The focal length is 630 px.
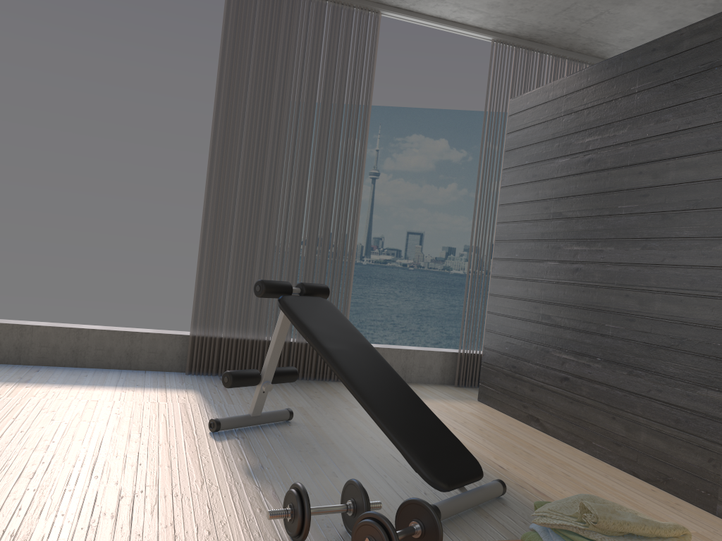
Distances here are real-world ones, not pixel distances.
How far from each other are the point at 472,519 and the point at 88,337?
2925 millimetres

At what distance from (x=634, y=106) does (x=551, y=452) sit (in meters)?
1.84

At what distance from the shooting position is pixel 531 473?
112 inches

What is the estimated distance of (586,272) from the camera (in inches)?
135

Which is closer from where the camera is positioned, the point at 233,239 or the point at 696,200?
the point at 696,200

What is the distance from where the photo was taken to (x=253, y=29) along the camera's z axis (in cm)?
432

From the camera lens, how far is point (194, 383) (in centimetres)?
400

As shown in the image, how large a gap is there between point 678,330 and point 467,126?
31875 mm

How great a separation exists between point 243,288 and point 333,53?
5.88ft

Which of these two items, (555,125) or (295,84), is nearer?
(555,125)

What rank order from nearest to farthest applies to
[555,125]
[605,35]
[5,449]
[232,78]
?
[5,449], [555,125], [232,78], [605,35]

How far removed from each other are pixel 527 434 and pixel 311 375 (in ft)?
5.31

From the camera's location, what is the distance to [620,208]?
127 inches

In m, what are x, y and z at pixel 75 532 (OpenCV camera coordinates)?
(-0.83, 0.76, 1.81)

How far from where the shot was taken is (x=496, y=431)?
357cm

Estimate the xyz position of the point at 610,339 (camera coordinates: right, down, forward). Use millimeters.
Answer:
(1283, 357, 3210)

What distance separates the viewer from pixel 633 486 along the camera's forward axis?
9.25 feet

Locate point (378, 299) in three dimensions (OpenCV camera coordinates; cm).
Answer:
(95, 160, 3423)

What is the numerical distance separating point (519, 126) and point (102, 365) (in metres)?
3.22

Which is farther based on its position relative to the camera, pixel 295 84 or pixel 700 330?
pixel 295 84

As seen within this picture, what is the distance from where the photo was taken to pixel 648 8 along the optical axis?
4.16 meters

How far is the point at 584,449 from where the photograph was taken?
3.32m

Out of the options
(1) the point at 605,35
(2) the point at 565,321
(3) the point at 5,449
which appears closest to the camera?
(3) the point at 5,449
